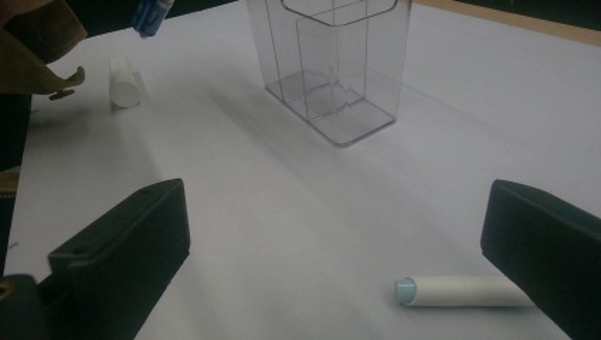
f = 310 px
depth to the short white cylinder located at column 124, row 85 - 29.4 cm
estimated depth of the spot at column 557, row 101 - 24.3 cm
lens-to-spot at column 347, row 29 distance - 16.8 cm
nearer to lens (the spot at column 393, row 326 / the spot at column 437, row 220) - the spot at column 393, row 326
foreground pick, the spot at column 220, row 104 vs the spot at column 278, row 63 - the spot at column 278, row 63
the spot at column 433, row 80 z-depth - 28.5 cm
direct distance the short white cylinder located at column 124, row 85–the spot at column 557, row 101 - 37.8 cm
